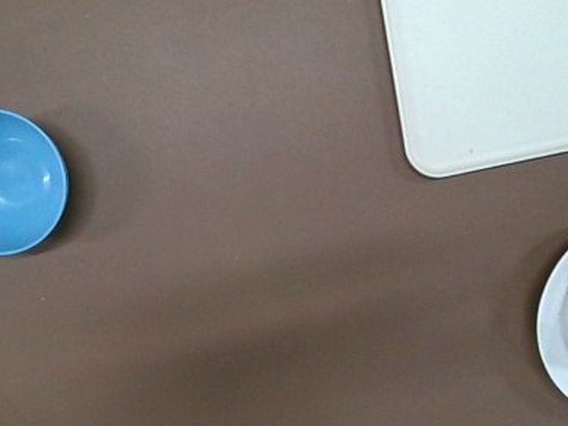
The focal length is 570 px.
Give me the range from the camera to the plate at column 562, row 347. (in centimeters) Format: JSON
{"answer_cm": 59.7}
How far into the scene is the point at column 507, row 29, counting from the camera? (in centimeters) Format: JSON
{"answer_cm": 57.2}
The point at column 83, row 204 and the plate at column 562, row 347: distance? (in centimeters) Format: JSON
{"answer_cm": 51.3}
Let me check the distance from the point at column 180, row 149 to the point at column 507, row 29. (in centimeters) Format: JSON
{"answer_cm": 33.6}
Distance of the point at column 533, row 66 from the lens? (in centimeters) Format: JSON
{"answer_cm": 57.7}
